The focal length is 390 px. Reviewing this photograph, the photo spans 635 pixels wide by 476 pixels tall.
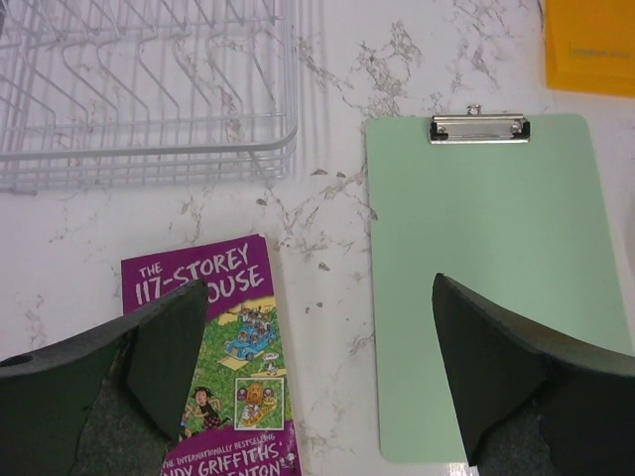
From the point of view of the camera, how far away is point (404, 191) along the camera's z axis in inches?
14.30

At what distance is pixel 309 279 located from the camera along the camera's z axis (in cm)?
34.7

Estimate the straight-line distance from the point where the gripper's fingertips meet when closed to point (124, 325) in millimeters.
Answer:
71

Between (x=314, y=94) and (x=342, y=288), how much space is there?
0.650 feet

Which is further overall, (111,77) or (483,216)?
(111,77)

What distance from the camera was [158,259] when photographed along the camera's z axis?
12.96 inches

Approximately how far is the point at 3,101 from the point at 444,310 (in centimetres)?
48.7

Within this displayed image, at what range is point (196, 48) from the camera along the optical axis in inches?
16.17

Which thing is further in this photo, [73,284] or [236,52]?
[236,52]

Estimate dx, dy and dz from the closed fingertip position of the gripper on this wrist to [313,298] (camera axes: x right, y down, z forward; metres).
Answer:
(-0.007, 0.034, 0.194)

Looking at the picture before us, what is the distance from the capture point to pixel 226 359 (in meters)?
0.31

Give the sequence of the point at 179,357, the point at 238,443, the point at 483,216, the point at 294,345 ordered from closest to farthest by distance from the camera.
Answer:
the point at 179,357, the point at 238,443, the point at 294,345, the point at 483,216

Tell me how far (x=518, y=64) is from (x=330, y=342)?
33.9cm

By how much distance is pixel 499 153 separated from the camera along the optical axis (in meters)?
0.37

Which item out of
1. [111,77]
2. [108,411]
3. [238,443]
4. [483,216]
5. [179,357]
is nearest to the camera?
[108,411]

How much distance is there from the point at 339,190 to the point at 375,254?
0.227 feet

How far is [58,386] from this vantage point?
65mm

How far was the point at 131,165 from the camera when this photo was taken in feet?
1.23

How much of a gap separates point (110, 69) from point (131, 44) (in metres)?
0.04

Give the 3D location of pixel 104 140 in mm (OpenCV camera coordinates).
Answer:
(-219, -99, 386)

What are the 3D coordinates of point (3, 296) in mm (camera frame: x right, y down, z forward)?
(-290, 52, 349)

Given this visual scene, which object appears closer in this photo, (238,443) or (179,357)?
(179,357)

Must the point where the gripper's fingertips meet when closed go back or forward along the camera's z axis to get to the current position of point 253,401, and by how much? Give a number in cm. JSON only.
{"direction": "forward", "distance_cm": 15.0}

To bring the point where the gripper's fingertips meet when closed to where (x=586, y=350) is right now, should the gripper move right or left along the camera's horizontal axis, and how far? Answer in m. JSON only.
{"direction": "right", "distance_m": 0.056}

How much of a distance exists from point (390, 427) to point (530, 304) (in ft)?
0.53

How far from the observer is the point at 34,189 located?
37.4 cm

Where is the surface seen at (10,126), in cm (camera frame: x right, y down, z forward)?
(-31.8, -11.5, 39.1)
